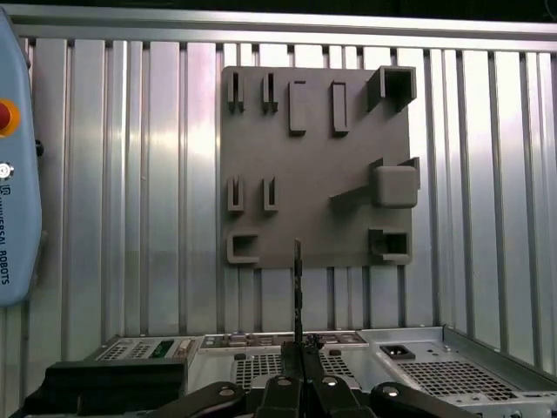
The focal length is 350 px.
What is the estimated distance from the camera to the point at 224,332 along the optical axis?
365 mm

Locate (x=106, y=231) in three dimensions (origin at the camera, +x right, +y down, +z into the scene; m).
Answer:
(-0.179, 0.018, 0.360)

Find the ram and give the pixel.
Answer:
[298, 286]

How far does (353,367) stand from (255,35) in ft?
1.15

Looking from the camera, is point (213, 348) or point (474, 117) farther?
point (474, 117)

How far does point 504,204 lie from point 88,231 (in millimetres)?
463

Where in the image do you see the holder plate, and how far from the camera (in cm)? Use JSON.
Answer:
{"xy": [322, 173], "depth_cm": 37.3}

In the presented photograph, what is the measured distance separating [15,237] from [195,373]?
0.21 metres

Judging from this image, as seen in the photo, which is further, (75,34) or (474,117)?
(474,117)

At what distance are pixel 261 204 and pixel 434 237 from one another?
199 mm

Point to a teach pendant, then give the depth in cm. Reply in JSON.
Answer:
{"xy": [17, 173], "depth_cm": 31.5}

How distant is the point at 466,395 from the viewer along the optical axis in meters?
0.23

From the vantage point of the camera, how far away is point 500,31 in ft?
1.33

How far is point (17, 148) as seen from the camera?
0.32 m

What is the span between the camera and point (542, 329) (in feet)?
1.29

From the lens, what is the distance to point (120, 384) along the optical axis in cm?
21.8

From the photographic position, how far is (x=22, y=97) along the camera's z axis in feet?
1.05

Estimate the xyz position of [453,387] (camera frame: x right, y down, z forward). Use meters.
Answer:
(0.134, 0.132, 0.260)

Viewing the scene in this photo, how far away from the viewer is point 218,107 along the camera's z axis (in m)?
0.38

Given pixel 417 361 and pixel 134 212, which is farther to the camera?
pixel 134 212
